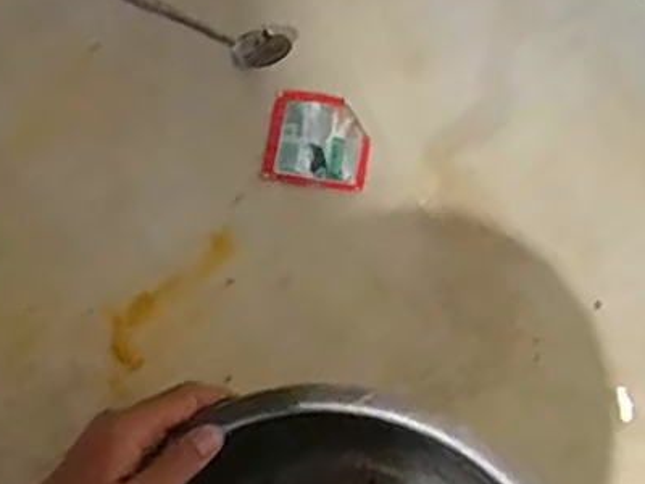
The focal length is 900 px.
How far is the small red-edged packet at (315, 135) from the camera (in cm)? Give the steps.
Opposite edges: (267, 133), (370, 147)
Real size ≈ 8.3 cm
Size in pixels = √((370 - 267)² + (147 - 133)²) = 104 px
Distance from the camera = focal length · real size / size in pixels = 900 · 8.3 / 104 = 71.8 cm
